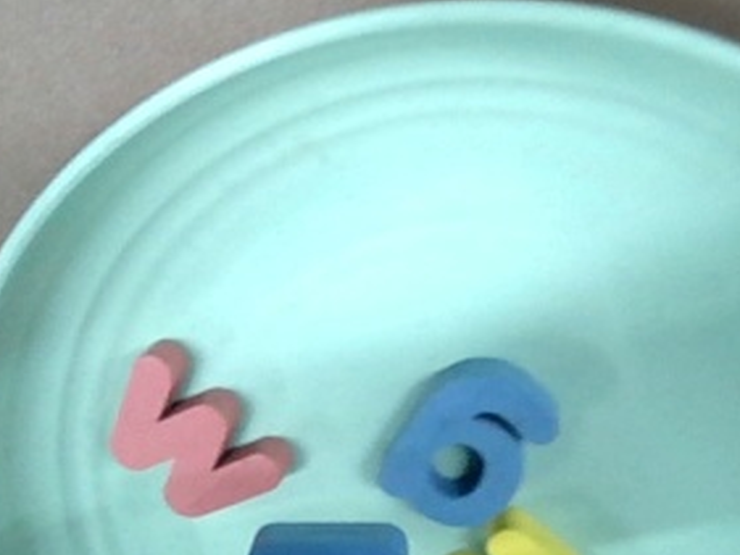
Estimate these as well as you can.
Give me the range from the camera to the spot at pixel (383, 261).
approx. 18.5 cm
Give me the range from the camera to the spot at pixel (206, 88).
approx. 15.8 cm
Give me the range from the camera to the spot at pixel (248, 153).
approx. 17.7 cm
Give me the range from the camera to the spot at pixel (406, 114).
approx. 17.1 cm
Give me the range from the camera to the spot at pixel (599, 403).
approx. 18.7 cm
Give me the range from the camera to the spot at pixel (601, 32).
approx. 14.5 cm
